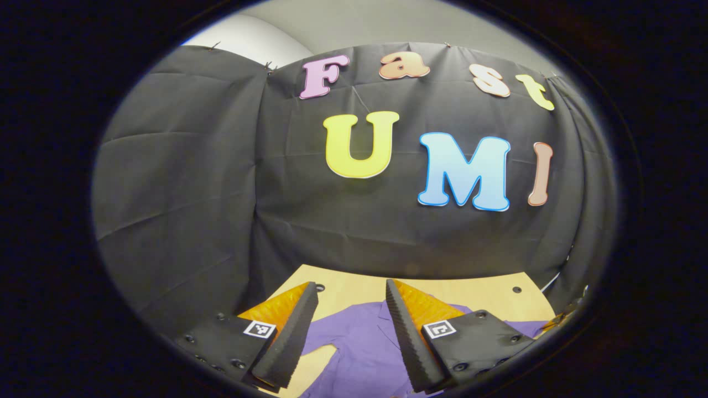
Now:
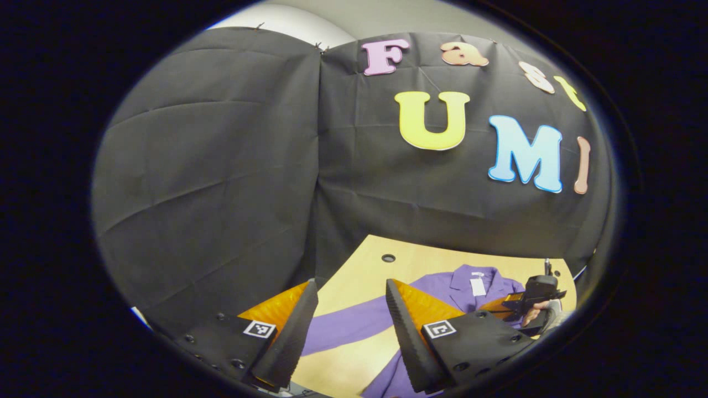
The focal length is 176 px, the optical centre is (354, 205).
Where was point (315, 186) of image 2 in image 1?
[253, 216]
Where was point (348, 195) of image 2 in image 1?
[281, 225]
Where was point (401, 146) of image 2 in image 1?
[328, 175]
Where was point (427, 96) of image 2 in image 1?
[354, 119]
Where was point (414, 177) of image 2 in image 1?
[339, 207]
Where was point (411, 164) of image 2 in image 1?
[339, 193]
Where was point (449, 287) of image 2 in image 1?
[378, 316]
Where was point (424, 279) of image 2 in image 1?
[350, 309]
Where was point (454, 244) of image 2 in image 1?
[389, 271]
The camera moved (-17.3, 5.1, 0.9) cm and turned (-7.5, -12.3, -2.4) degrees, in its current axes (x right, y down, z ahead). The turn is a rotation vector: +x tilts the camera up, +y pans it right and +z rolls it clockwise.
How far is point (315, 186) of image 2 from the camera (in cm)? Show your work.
In image 1: (253, 216)
Lens distortion: too large to triangulate
Estimated depth ≈ 114.3 cm
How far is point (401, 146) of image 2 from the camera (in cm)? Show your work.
In image 1: (328, 175)
Lens distortion: too large to triangulate
Estimated depth ≈ 78.2 cm
